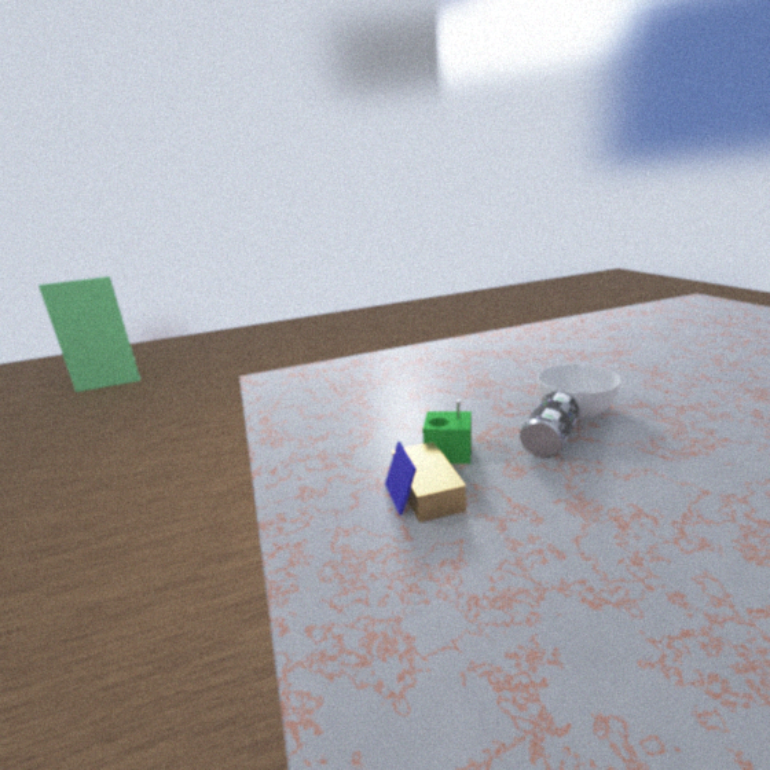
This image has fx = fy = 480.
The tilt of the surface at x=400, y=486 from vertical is 20°.
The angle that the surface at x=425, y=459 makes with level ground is 0°.
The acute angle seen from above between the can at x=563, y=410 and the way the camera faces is 34°.
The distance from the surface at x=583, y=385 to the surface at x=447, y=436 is 35.2 centimetres.
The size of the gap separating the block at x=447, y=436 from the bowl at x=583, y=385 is 16.1 centimetres.
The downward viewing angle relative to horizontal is 22°.
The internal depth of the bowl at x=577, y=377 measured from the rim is 6.0 centimetres.
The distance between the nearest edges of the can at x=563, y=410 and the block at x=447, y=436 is 7.5 centimetres.
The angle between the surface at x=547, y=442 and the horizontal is 90°.
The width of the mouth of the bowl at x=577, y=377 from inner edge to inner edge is 13.5 centimetres.
